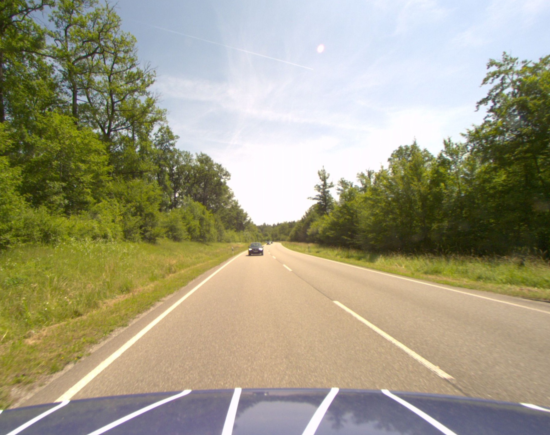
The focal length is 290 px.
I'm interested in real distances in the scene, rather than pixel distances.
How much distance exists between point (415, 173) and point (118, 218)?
2365 centimetres

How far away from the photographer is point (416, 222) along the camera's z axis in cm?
2570

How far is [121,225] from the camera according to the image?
21815mm

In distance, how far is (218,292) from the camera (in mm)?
9263

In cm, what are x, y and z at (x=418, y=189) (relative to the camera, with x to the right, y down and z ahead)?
(1021, -192, 2282)

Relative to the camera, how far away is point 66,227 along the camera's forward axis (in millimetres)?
13569

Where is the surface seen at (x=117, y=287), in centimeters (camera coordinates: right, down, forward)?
(-526, 231, 874)

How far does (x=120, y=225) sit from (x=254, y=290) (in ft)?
56.1

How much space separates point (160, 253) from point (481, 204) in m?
22.0

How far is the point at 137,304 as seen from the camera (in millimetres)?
7440

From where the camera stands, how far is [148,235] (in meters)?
24.7

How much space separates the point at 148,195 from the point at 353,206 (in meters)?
24.3

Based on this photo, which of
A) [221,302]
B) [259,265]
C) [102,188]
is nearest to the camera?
[221,302]

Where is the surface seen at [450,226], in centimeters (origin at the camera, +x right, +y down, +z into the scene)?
(1188, 73, 2154)

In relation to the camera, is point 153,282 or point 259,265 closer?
point 153,282

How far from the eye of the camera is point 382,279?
12.3 meters

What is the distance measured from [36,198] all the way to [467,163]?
31.9m

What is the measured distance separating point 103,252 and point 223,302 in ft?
35.0

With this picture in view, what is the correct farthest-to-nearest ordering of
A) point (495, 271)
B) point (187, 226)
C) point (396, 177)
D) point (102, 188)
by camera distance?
point (187, 226) → point (396, 177) → point (102, 188) → point (495, 271)

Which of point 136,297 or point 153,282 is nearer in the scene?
point 136,297

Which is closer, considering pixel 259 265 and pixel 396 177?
pixel 259 265

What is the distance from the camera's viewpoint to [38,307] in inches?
217

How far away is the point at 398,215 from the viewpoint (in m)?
25.8
